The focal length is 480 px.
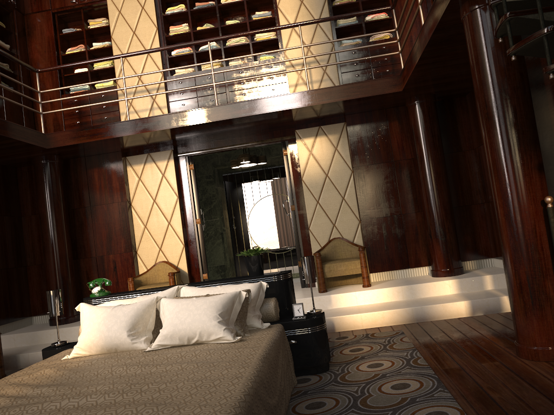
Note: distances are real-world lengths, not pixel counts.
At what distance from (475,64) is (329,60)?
2888 mm

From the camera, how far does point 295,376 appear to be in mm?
2916

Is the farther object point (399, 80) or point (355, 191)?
point (355, 191)

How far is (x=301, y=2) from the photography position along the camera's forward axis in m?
5.73

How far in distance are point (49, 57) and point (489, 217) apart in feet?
18.5

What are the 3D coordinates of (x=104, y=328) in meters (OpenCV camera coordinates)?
(-0.98, 0.69, 2.73)

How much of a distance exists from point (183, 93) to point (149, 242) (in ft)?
6.14

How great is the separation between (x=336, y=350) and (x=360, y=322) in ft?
2.37

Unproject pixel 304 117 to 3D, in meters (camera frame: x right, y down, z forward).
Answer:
(0.31, -1.01, 5.36)

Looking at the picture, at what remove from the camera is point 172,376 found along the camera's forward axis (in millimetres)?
2063

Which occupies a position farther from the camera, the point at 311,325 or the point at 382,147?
the point at 382,147

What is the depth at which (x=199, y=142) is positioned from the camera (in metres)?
5.91

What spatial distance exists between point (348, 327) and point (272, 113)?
89.7 inches

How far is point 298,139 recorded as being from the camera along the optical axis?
5653 millimetres

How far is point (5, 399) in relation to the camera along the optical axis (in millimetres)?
2025

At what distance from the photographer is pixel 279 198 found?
7.57 m

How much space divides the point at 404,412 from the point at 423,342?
1.34 metres

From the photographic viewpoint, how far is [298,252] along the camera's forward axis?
5762mm

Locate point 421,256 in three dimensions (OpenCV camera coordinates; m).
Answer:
(1.61, 0.55, 5.34)

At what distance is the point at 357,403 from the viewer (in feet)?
8.15

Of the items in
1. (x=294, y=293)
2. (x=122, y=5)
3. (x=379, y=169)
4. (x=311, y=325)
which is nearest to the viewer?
(x=311, y=325)

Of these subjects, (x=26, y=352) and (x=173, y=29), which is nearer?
(x=26, y=352)

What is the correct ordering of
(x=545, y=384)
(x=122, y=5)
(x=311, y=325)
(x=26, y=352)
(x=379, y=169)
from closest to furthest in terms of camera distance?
(x=545, y=384), (x=311, y=325), (x=26, y=352), (x=379, y=169), (x=122, y=5)
